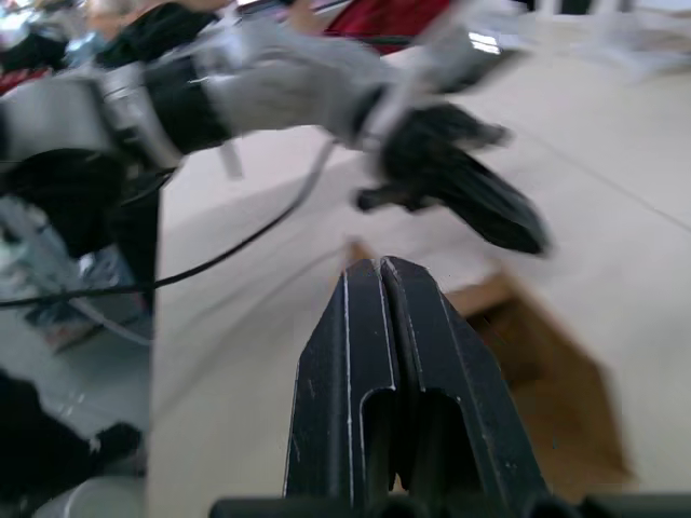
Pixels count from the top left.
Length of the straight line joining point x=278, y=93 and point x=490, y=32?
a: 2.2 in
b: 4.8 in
b

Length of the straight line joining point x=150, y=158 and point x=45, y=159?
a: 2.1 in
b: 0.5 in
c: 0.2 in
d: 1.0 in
a

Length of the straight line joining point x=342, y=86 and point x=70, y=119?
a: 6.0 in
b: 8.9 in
a

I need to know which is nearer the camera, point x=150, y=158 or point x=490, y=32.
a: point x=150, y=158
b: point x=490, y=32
b

